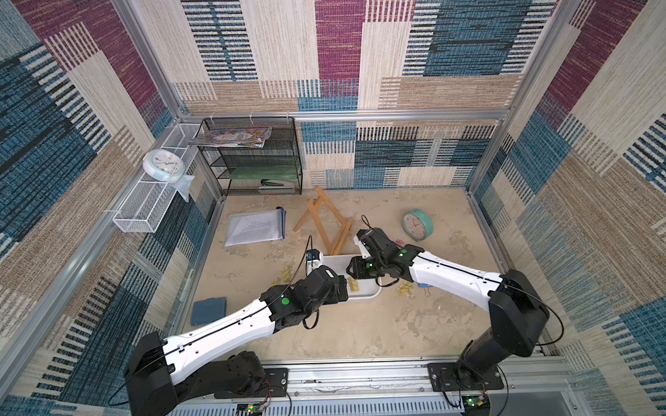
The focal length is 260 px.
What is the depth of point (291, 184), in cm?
110.7
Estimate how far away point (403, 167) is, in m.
1.18
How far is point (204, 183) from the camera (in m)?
1.14
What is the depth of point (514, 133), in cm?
96.5
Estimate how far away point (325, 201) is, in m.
0.94
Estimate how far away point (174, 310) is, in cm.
91.8
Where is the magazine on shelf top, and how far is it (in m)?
(251, 137), 0.885 m
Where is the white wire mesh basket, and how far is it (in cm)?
(167, 165), 76.8 cm
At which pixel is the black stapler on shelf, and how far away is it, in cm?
(266, 184), 113.1 cm
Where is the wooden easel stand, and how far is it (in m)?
(313, 205), 0.874 m
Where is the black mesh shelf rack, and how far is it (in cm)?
(239, 170), 111.6 cm
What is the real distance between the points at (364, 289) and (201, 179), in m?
0.81
